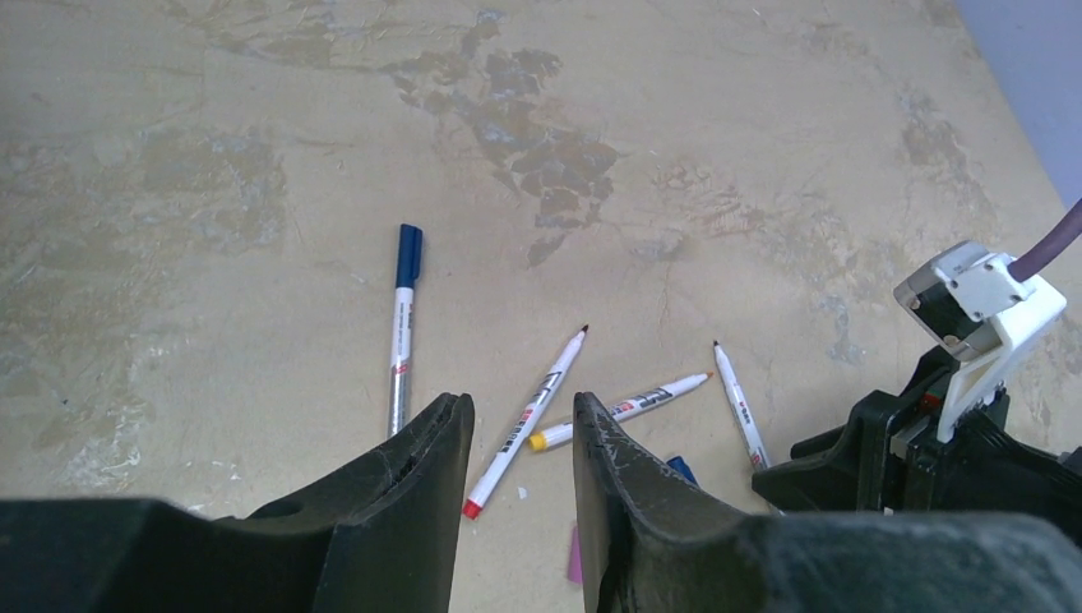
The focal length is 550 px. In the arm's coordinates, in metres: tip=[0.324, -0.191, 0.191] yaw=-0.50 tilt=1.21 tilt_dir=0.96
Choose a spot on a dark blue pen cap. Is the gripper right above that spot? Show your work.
Dark blue pen cap: pixel (411, 236)
Going straight down, the gripper lands at: (442, 459)
Error right in the image ≈ -0.029 m
Error up in the image ≈ 0.126 m
Image right, in the arm's axes = (cos(yaw), sin(yaw)) = (cos(-0.50), sin(-0.50)) = (0.878, -0.479)
Image up, in the arm's axes = (-sin(yaw), cos(yaw)) = (0.479, 0.878)
Move = error right × image right + error up × image up = -0.029 × (0.878, -0.479) + 0.126 × (0.479, 0.878) = (0.035, 0.125) m
Goal = tip + move = (0.324, -0.191) + (0.035, 0.125) = (0.359, -0.066) m
Distance to move = √(0.035² + 0.125²) = 0.130 m
Lined up (within 0.02 m)? 0.130 ≥ 0.02, so no
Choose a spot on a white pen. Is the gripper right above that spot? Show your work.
White pen: pixel (558, 373)
Going straight down, the gripper lands at: (442, 459)
Error right in the image ≈ 0.065 m
Error up in the image ≈ 0.052 m
Image right, in the arm's axes = (cos(yaw), sin(yaw)) = (cos(-0.50), sin(-0.50)) = (0.878, -0.479)
Image up, in the arm's axes = (-sin(yaw), cos(yaw)) = (0.479, 0.878)
Move = error right × image right + error up × image up = 0.065 × (0.878, -0.479) + 0.052 × (0.479, 0.878) = (0.082, 0.015) m
Goal = tip + move = (0.324, -0.191) + (0.082, 0.015) = (0.406, -0.176) m
Distance to move = √(0.082² + 0.015²) = 0.083 m
Lined up (within 0.02 m)? 0.083 ≥ 0.02, so no
